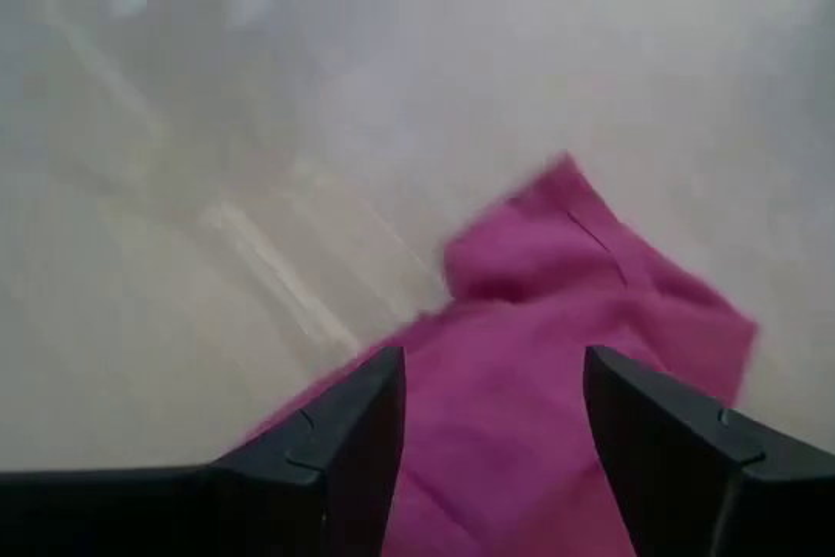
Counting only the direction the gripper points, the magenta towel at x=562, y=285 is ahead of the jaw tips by 85 millimetres.
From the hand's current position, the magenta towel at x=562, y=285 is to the right.
